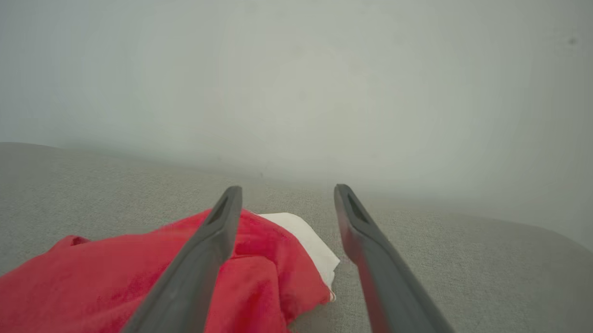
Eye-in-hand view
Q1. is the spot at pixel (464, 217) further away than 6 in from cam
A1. Yes

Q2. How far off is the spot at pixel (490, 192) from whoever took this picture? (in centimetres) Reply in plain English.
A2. Looking through the camera, the spot at pixel (490, 192) is about 39.6 cm away.

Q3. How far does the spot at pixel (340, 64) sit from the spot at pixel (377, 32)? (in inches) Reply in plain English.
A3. The distance from the spot at pixel (377, 32) to the spot at pixel (340, 64) is 2.4 in.

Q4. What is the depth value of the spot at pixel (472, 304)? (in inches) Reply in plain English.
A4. The estimated depth of the spot at pixel (472, 304) from the camera is 7.4 in.

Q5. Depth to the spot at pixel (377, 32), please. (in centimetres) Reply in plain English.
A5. The estimated depth of the spot at pixel (377, 32) from the camera is 32.2 cm.

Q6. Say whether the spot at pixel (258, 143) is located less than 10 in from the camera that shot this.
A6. No

